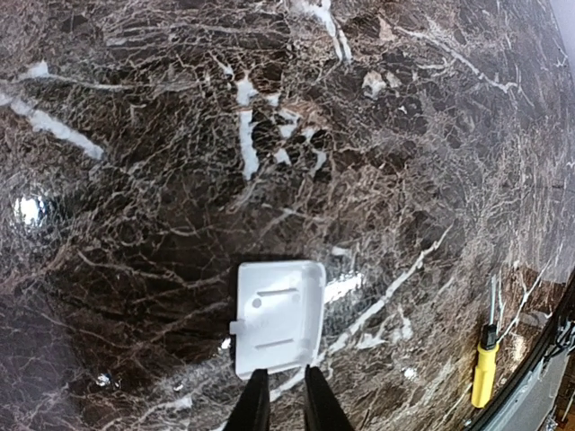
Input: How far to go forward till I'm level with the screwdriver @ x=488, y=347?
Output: 73mm.
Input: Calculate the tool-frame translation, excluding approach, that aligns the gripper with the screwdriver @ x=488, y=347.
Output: 165mm right, 88mm down.
